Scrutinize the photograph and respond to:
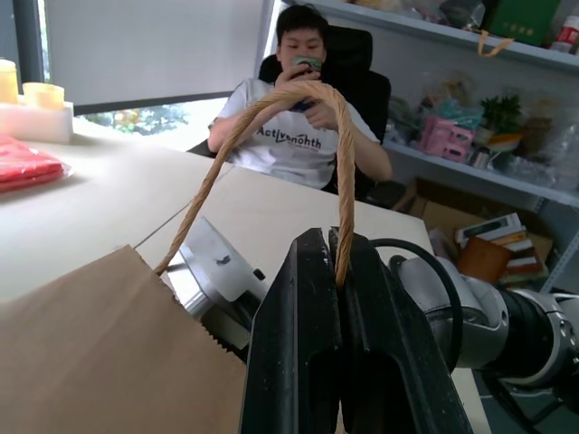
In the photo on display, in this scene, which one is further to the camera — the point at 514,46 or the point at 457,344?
the point at 514,46

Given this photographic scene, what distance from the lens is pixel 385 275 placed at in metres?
0.071

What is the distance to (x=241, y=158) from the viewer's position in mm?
1120

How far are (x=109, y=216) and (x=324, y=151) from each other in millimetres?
743

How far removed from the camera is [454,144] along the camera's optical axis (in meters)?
1.446

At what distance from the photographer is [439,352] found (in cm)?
6.1

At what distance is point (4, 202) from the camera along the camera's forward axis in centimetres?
44.7

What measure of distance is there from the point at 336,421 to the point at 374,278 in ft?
0.087

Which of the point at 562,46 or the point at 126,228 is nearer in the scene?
the point at 126,228

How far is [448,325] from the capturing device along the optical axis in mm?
206

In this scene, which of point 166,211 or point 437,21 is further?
point 437,21

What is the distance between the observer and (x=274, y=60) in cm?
104.9

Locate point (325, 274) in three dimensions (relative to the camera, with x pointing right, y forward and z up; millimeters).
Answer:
(7, 71, -11)

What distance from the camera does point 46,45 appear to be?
2.832 feet

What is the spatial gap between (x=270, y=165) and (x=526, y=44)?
0.974 metres

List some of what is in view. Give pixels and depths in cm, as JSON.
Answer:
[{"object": "person", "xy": [295, 117], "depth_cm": 106.7}]

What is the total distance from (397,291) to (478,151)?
1.611m

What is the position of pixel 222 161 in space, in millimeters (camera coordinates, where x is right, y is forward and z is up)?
(-24, 128, 20)
